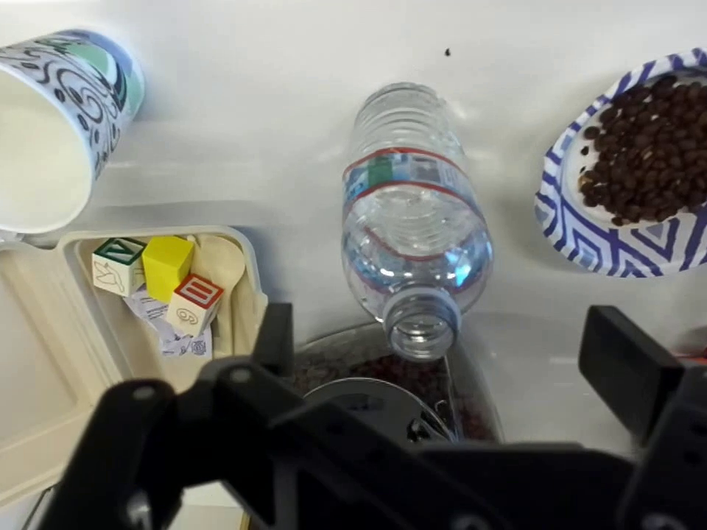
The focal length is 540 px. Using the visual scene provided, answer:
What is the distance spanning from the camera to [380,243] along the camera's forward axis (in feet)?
0.705

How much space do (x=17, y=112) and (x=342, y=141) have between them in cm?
18.5

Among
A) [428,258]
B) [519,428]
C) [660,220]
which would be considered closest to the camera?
[428,258]

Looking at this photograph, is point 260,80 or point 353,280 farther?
point 260,80

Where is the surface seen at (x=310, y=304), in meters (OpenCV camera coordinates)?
(-0.035, 0.032, 0.433)

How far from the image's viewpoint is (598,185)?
362 mm

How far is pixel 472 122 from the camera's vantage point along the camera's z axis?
34.4 cm

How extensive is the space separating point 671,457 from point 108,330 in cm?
41.6

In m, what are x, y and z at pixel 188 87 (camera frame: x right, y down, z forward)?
(-0.102, -0.110, 0.332)

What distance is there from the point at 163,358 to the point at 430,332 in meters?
0.335

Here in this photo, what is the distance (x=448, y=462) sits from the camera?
9.2 cm

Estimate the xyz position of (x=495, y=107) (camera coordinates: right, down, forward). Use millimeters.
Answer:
(87, -98, 338)

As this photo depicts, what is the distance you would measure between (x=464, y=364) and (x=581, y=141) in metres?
0.166

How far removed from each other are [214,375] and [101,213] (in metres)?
0.317

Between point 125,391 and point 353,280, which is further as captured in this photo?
point 353,280

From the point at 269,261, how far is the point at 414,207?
0.213 m

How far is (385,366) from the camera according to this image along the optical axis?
0.357 meters

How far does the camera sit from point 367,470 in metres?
0.082

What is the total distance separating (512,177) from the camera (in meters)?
0.365

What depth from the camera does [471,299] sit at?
0.742 ft

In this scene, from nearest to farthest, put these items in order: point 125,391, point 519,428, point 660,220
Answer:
point 125,391
point 660,220
point 519,428

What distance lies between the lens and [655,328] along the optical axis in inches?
17.28

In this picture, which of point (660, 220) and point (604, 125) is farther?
point (660, 220)
